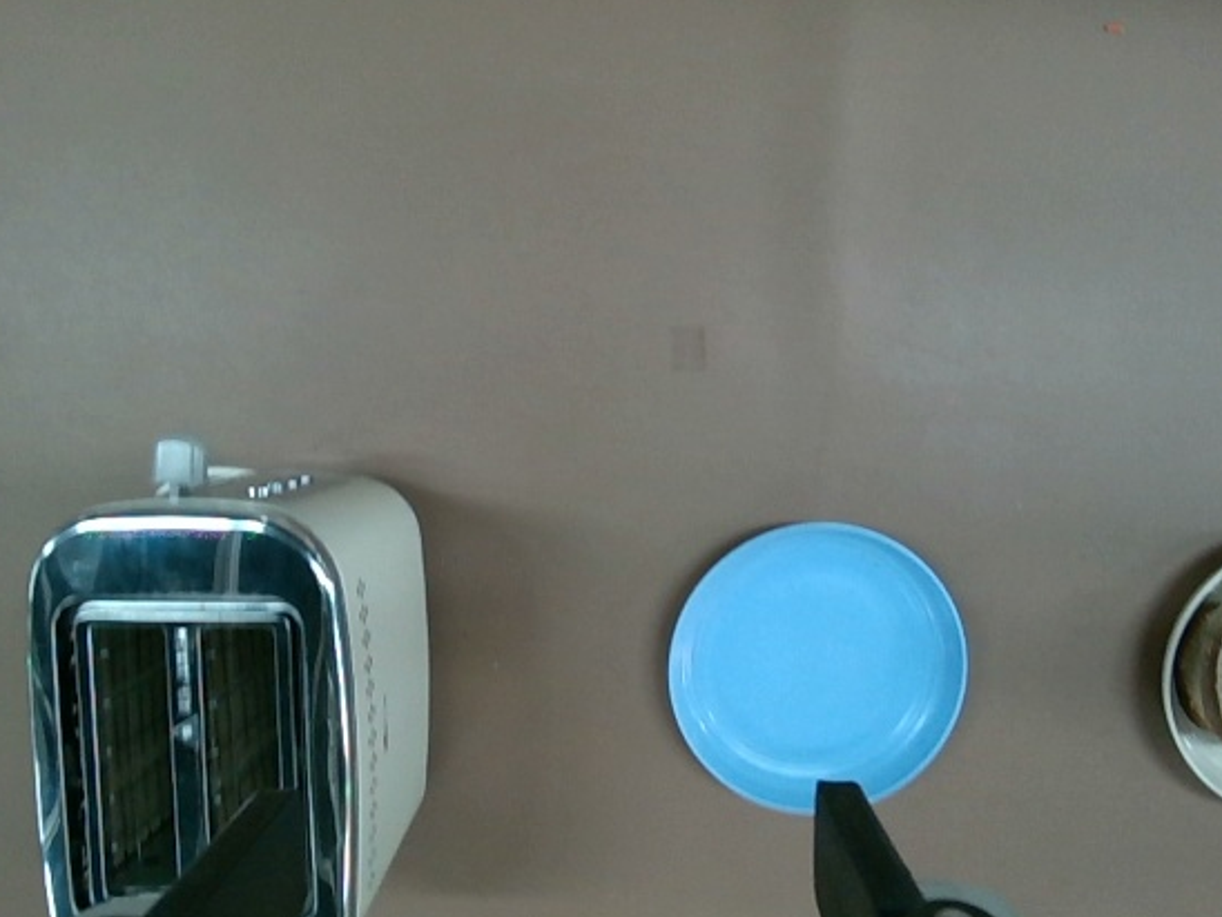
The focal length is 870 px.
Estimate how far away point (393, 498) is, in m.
0.546
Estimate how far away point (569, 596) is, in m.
0.588
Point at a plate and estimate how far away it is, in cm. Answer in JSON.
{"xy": [819, 663], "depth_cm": 58.6}
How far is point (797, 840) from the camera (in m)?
0.606
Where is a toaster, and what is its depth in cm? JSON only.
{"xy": [228, 641], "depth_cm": 42.1}
